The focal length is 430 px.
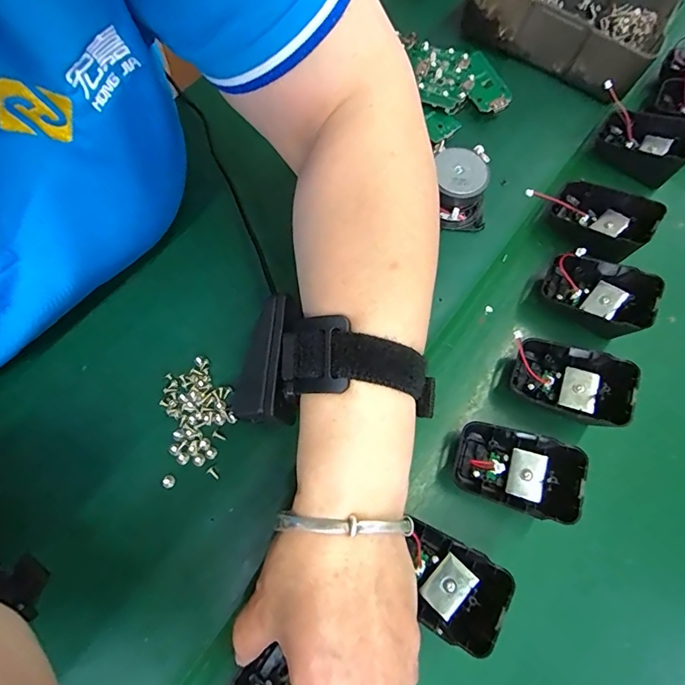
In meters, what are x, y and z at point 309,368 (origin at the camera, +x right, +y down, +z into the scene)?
(-0.015, 0.012, 0.192)

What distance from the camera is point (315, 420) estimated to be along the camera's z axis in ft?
0.628

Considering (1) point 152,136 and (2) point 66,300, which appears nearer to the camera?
(1) point 152,136

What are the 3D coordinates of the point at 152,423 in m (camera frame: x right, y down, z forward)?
(-0.119, 0.050, 0.269)

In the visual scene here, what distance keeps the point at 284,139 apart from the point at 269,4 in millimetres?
63

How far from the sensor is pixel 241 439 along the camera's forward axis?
10.57 inches

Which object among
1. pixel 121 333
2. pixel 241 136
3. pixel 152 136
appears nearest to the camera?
pixel 152 136

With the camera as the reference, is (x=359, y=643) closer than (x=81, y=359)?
Yes

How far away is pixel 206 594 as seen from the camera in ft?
0.800

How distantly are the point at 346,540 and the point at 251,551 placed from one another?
0.094 meters

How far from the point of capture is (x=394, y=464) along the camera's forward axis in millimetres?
192

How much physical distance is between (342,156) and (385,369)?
97 millimetres

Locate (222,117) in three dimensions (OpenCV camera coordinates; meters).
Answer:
(-0.099, -0.185, 0.355)

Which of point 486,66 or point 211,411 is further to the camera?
point 486,66

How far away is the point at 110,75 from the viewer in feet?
0.623

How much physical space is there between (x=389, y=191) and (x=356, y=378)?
85 millimetres

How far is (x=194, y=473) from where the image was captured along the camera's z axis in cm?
26.2

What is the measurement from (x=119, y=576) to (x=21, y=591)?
5.1 cm

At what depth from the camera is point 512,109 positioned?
366 millimetres

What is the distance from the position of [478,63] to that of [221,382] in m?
0.344

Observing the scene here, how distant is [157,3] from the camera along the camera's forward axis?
17.1 cm

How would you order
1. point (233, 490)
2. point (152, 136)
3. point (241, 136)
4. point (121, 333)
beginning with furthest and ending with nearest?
point (241, 136) → point (121, 333) → point (233, 490) → point (152, 136)

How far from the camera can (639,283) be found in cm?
29.3
